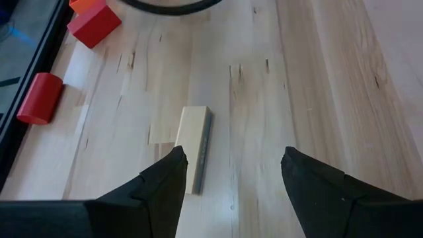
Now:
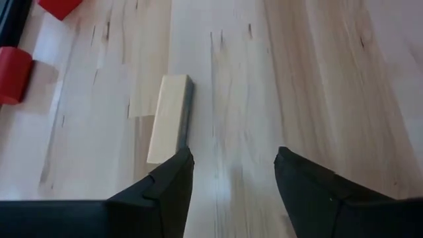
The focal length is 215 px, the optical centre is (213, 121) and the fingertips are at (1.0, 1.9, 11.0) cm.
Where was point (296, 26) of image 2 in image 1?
[312, 63]
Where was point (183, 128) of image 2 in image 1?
[201, 157]
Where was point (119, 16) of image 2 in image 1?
[144, 47]
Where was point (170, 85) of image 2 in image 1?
[191, 115]
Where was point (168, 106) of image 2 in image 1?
[188, 136]
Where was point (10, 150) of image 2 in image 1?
[35, 168]
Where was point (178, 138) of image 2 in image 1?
[197, 167]
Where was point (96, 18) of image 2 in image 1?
[122, 48]
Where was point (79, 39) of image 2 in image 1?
[106, 67]
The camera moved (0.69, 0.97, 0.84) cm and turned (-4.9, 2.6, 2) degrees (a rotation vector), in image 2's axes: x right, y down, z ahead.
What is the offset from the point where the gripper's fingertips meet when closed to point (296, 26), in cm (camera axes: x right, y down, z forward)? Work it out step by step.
Same point in image 1: (312, 63)
Lens distortion: small
With the camera's turn undone = (312, 63) rotated by (4.9, -2.6, -2) degrees = (301, 41)
Disparity in y = 41 - 26 = 15 px
Pixels from centre = 41 - 121 = -80 px
Depth = (focal length × move down - pixels from centre × move ahead) / disparity = (215 × 0.97 - (-80) × 0.84) / 15 = (208.55 - (-67.2)) / 15 = 275.75 / 15 = 18.4 cm
Right of the camera = (x - centre x) × depth / focal length = (296 - 213) × 18.4 / 215 = 7.1 cm
Down from the camera = (y - centre y) × depth / focal length = (26 - 121) × 18.4 / 215 = -8.1 cm
From the fingertips = (right, down, depth) - fingertips = (7.1, -8.1, 18.4) - (1.0, 1.9, 11.0) = (6.1, -10.0, 7.4) cm
Would the fingertips close on that exact spot? no
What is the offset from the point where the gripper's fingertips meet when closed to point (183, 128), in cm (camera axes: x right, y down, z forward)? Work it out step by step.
Same point in image 1: (201, 157)
Lens distortion: small
With the camera's turn undone = (201, 157) rotated by (4.9, -2.6, -2) degrees = (192, 139)
Disparity in y = 139 - 128 = 11 px
Pixels from centre = 139 - 121 = 18 px
Depth = (focal length × move down - pixels from centre × move ahead) / disparity = (215 × 0.97 - 18 × 0.84) / 11 = (208.55 - 15.12) / 11 = 193.43 / 11 = 17.6 cm
Right of the camera = (x - centre x) × depth / focal length = (183 - 213) × 17.6 / 215 = -2.5 cm
Down from the camera = (y - centre y) × depth / focal length = (128 - 121) × 17.6 / 215 = 0.6 cm
From the fingertips = (right, down, depth) - fingertips = (-2.5, 0.6, 17.6) - (1.0, 1.9, 11.0) = (-3.5, -1.3, 6.6) cm
Would the fingertips close on that exact spot? no
